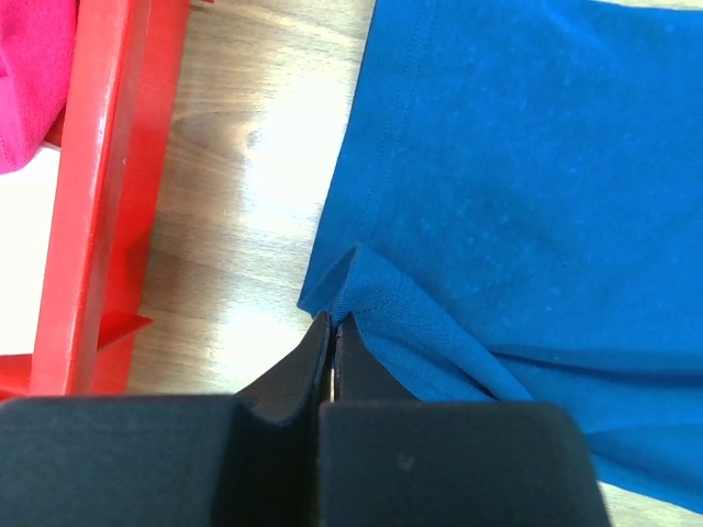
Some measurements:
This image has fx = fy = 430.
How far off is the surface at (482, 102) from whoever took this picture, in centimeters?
19
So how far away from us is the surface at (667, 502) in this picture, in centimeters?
21
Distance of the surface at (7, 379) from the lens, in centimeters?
21
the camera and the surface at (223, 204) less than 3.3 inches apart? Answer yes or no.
No
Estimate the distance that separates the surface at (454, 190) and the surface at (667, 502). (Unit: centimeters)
19
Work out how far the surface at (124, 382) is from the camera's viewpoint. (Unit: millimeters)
212
